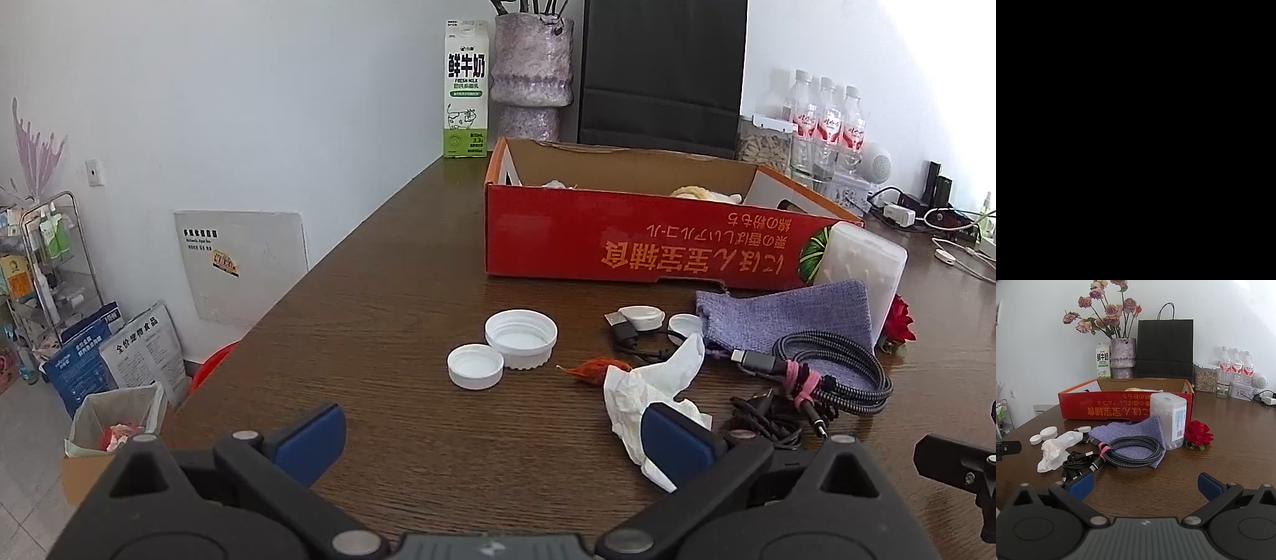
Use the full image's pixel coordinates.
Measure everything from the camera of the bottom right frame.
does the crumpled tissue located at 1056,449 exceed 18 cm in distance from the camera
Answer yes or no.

yes

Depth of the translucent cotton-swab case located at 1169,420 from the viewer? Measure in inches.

9.7 in or so.

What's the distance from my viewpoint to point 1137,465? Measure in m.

0.209 m.

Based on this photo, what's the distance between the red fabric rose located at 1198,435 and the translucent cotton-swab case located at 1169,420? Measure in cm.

Roughly 6.1 cm in a straight line.

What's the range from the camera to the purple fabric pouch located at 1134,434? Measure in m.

Looks like 0.314 m.

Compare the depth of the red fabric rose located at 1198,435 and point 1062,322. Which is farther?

That would be point 1062,322.

